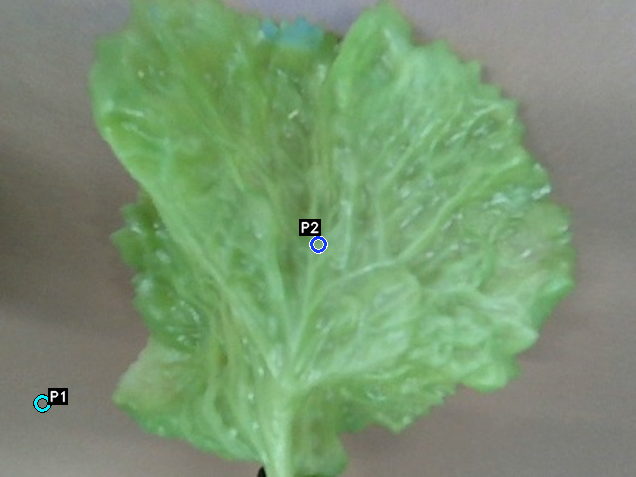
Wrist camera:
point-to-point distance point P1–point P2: 11.8 centimetres
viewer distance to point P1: 19.6 centimetres
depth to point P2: 14.5 centimetres
